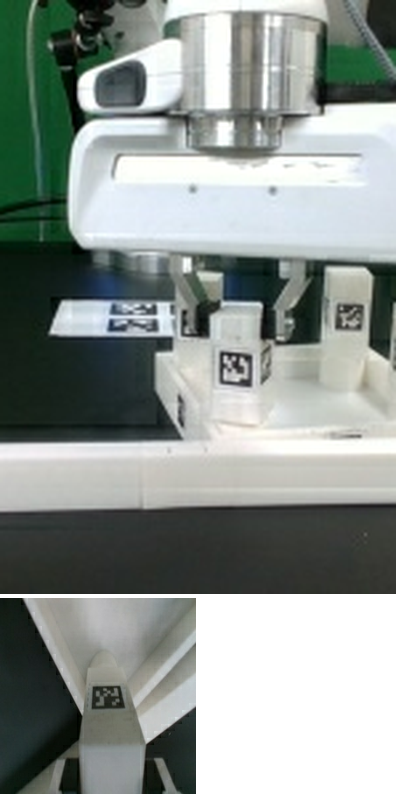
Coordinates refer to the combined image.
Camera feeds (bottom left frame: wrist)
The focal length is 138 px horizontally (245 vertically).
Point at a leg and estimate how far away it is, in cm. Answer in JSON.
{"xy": [108, 729], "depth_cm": 6.5}
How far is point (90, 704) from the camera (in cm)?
7.8
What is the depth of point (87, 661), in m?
0.145
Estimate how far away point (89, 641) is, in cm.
14.1
